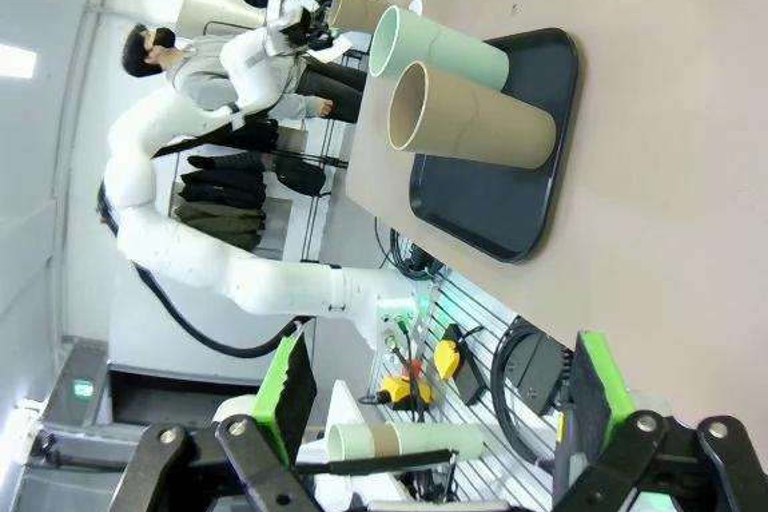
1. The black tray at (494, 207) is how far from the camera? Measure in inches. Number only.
22.7
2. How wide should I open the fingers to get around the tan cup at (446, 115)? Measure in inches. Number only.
2.9
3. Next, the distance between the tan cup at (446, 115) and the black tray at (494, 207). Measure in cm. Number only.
18.5
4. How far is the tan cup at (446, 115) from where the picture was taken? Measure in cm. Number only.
42.3
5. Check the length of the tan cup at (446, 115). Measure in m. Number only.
0.170
